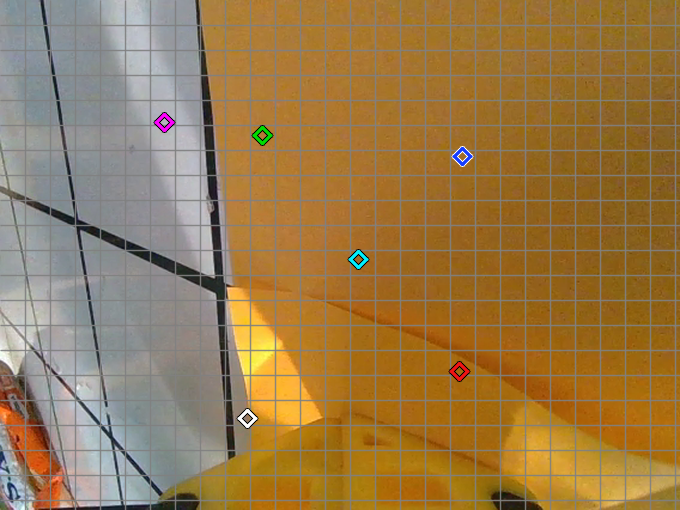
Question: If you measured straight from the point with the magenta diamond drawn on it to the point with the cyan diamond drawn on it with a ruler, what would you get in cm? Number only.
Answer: 7.0

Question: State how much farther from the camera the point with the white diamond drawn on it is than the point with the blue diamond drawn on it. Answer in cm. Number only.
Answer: 5.6

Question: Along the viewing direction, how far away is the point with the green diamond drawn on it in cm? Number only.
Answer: 9.5

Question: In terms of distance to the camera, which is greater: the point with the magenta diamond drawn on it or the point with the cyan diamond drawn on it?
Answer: point with the magenta diamond drawn on it

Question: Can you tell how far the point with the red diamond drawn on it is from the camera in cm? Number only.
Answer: 7.2

